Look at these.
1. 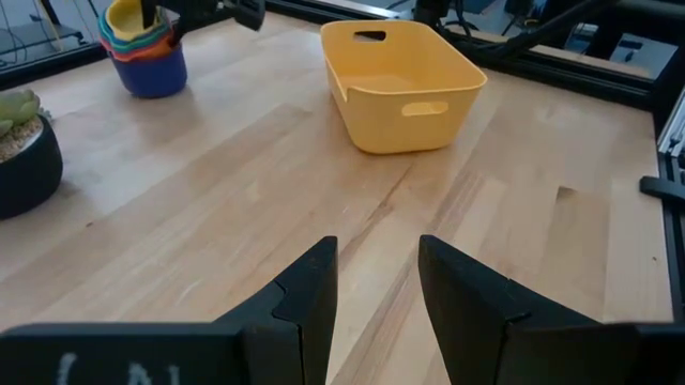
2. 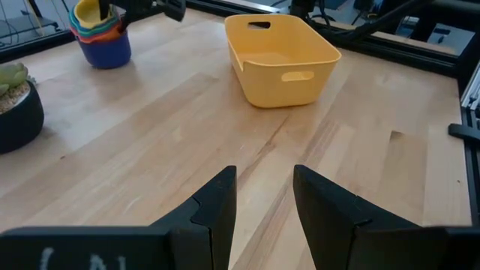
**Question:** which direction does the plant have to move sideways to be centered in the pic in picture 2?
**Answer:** right

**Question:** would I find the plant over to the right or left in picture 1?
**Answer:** left

